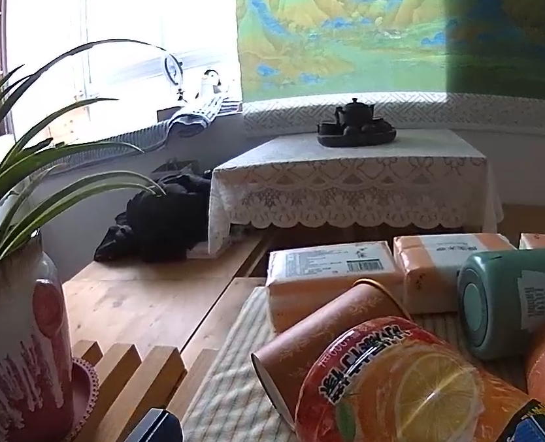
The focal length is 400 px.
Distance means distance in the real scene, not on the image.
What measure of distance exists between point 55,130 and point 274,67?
1732 mm

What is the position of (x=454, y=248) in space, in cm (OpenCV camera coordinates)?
(15.9, 2.1, 32.8)

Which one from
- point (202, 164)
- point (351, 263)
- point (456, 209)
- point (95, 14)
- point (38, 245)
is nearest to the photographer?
point (38, 245)

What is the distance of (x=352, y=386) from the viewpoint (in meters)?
0.146

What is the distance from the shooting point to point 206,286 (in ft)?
3.723

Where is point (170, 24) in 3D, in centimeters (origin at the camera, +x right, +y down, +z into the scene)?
(-70.4, -128.6, 234.3)

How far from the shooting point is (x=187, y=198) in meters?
1.322

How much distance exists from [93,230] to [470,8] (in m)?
2.137

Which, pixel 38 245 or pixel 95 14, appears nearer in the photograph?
pixel 38 245

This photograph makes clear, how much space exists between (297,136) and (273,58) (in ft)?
1.231

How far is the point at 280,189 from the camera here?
3.449 ft

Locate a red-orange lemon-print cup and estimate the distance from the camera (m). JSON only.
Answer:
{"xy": [400, 424], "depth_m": 0.126}

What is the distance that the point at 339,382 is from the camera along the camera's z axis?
15.1 centimetres

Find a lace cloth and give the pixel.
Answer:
(353, 189)

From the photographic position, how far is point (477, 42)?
136.9cm

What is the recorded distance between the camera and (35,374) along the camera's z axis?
0.729ft

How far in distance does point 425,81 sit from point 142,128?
128.2 cm

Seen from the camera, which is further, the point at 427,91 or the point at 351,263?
the point at 427,91

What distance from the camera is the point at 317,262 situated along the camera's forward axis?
1.103 ft
